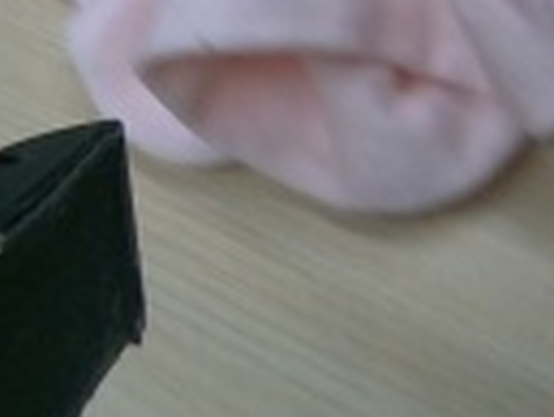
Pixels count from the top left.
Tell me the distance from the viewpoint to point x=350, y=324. 14.9 cm.
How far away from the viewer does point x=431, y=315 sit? 14.6 cm.
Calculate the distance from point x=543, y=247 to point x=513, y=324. 1.3 cm.
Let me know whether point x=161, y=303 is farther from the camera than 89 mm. Yes.
